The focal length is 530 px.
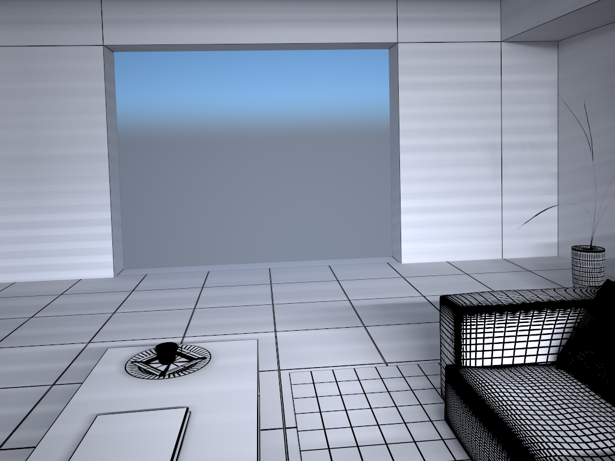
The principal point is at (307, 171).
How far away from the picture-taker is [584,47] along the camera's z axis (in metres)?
4.99

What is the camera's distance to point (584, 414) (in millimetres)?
1808

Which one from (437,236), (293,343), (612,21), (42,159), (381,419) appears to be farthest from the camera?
(437,236)

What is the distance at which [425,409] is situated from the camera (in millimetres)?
2466

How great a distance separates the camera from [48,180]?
16.5 ft

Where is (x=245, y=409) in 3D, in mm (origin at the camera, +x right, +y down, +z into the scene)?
(-202, 780, 1735)

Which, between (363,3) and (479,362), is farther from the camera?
(363,3)

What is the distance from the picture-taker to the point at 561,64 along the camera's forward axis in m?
5.36

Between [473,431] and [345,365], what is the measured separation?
1170 mm

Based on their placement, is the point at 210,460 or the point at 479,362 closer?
the point at 210,460

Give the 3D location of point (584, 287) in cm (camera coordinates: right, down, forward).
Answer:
(128, 54, 245)

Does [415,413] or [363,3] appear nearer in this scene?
[415,413]

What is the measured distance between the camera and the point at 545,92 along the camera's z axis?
543 cm

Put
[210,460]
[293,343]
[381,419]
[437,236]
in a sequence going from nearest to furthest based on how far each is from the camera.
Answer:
[210,460]
[381,419]
[293,343]
[437,236]

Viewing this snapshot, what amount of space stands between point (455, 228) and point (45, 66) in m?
4.28

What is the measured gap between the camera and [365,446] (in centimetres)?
217

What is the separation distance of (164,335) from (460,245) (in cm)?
318

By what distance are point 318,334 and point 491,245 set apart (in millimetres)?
2725

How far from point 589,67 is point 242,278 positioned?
12.4 feet

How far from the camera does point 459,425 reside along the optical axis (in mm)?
2029

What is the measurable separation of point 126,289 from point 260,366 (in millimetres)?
2171

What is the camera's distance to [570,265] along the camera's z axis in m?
5.14

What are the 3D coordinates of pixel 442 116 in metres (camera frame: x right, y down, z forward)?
(1.37, -0.55, 5.34)
